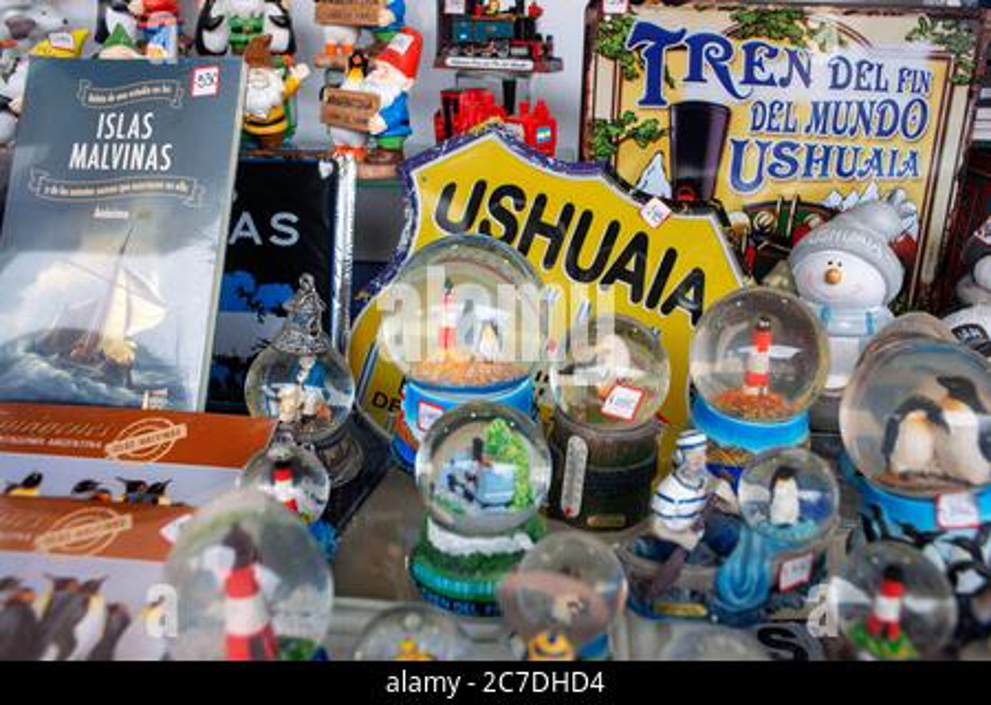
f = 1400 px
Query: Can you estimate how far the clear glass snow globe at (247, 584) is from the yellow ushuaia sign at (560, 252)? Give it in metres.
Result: 0.227
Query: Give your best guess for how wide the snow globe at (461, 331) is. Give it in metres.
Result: 0.064
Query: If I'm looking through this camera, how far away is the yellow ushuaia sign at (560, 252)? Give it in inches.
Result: 22.8
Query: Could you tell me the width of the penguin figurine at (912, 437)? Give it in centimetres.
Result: 1.8
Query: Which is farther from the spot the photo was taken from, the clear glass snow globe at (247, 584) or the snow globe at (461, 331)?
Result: snow globe
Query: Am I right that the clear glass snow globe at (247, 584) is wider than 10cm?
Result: no
